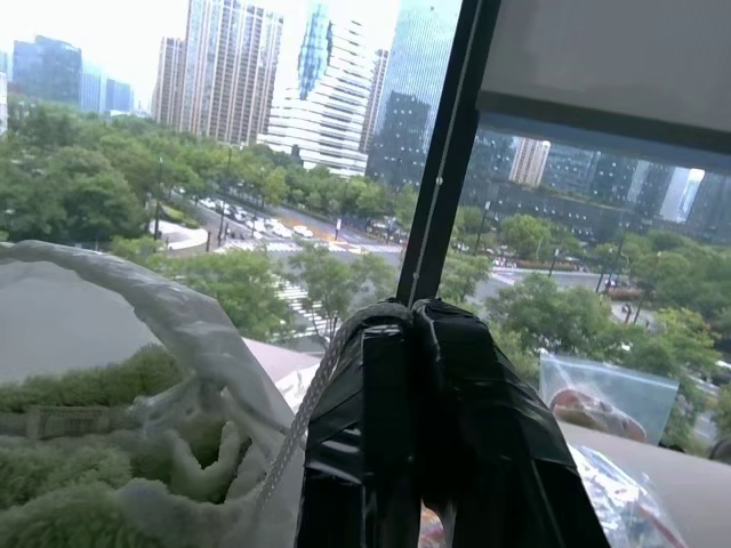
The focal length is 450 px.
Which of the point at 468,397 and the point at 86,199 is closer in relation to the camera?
the point at 468,397

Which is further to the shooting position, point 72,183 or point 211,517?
point 72,183

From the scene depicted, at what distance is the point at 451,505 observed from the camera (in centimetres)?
6.1

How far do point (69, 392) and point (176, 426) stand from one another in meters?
0.06

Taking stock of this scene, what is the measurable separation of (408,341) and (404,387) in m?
0.02

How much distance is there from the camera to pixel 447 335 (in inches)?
2.93

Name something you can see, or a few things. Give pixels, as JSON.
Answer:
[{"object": "white cord", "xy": [299, 426]}]

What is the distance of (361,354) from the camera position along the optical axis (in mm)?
72

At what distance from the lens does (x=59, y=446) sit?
20.0 centimetres

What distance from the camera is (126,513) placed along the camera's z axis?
15.7cm

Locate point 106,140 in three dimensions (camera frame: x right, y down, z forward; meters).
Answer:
(-0.538, -0.290, 0.959)

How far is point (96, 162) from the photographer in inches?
38.37

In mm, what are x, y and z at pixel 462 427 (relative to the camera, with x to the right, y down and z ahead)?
(14, 21, 61)

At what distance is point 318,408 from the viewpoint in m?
0.07

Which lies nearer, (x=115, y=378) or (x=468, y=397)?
(x=468, y=397)

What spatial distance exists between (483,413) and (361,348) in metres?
0.02

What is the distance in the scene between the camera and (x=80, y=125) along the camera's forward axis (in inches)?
37.66

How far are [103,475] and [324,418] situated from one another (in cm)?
17.6
